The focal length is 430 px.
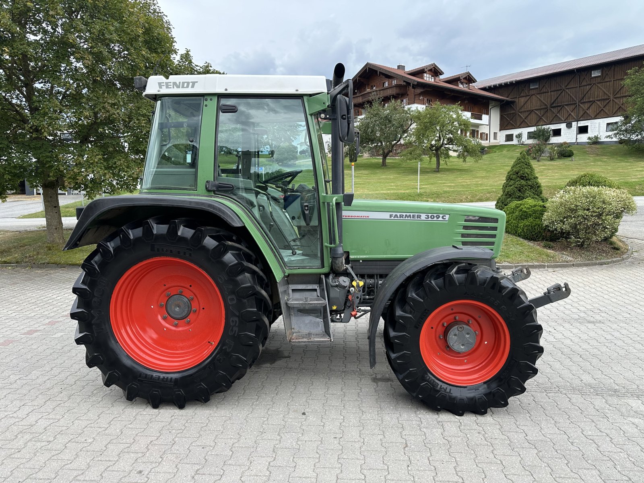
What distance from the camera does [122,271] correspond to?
3109 mm

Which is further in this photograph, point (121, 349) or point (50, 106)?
point (50, 106)

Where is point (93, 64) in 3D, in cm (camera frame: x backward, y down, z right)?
(-746, -310, -400)

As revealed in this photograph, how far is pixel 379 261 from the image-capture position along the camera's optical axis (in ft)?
12.1

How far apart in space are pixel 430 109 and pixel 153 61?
87.9ft

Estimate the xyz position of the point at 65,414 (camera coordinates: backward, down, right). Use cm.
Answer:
(-310, 126, -187)

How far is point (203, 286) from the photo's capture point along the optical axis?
323 centimetres

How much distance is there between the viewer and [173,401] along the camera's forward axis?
3166 millimetres

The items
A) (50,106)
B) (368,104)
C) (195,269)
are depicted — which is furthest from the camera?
(368,104)

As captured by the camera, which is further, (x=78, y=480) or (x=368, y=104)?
(x=368, y=104)

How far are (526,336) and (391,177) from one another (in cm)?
2706

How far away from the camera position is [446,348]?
324cm

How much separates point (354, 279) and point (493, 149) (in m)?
46.6

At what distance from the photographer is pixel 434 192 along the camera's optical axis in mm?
19656

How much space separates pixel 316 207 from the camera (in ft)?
10.9

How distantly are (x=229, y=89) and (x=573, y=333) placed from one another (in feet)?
14.5

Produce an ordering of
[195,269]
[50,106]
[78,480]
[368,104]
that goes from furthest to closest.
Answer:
[368,104] → [50,106] → [195,269] → [78,480]

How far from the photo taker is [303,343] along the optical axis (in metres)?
3.20

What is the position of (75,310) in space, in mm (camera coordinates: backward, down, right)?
(-3107, 507, -1797)

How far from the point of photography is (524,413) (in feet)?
10.1

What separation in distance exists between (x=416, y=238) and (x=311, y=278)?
973 millimetres

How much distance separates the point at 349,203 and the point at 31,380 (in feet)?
10.3
